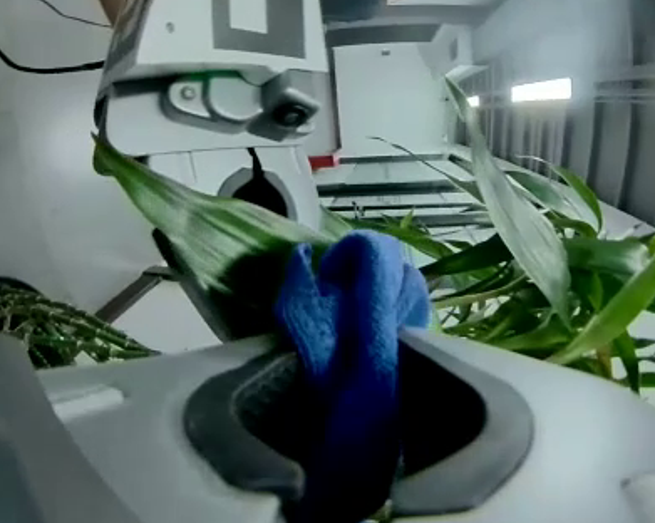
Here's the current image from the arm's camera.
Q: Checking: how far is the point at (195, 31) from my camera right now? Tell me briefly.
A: The point at (195, 31) is at a depth of 5.7 cm.
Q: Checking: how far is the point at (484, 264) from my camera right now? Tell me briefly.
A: The point at (484, 264) is at a depth of 22.4 cm.
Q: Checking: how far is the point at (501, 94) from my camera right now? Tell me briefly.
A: The point at (501, 94) is at a depth of 283.4 cm.
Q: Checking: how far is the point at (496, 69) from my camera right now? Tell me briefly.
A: The point at (496, 69) is at a depth of 270.7 cm.
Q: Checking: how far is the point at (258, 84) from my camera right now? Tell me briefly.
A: The point at (258, 84) is at a depth of 9.5 cm.
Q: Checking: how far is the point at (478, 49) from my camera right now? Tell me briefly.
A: The point at (478, 49) is at a depth of 291.2 cm.
